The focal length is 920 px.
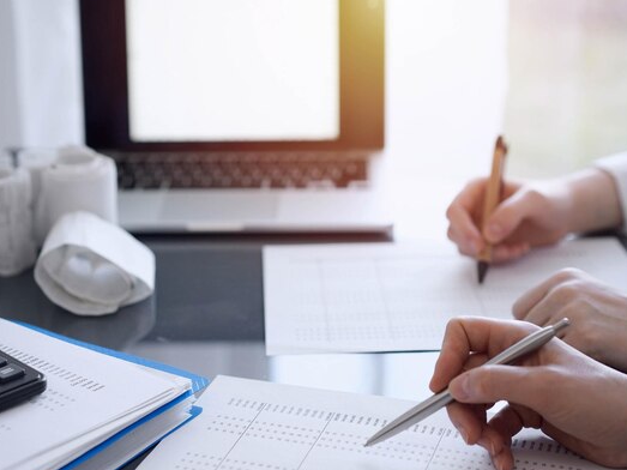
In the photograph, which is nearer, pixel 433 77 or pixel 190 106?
pixel 190 106

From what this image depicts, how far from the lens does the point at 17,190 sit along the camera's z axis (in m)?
0.98

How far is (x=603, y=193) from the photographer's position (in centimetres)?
110

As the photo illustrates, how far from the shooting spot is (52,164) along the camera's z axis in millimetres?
1028

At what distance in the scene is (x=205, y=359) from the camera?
79 centimetres

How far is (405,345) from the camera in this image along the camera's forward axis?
811 mm

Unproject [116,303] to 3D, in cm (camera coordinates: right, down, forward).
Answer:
(-19, 7, 89)

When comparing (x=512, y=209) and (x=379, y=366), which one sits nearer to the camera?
(x=379, y=366)

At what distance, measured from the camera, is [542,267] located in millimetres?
1004

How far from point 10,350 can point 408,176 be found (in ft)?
2.59

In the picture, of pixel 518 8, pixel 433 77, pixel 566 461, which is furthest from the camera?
pixel 518 8

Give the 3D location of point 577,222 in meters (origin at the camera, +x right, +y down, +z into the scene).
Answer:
(0.31, -0.01, 1.07)

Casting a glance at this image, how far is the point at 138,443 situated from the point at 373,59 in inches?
27.2

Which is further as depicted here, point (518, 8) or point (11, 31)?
point (518, 8)

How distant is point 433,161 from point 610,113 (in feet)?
3.00

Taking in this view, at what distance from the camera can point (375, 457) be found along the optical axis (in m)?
0.61

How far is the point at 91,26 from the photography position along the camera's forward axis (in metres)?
1.18

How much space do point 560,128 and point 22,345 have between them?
192 cm

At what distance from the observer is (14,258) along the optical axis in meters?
1.00

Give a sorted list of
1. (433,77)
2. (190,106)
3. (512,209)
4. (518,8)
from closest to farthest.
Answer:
(512,209) → (190,106) → (433,77) → (518,8)

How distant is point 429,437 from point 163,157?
0.69 meters

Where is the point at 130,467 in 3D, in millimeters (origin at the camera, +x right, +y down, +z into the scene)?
(-122, 155, 615)

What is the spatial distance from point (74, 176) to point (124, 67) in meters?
0.25
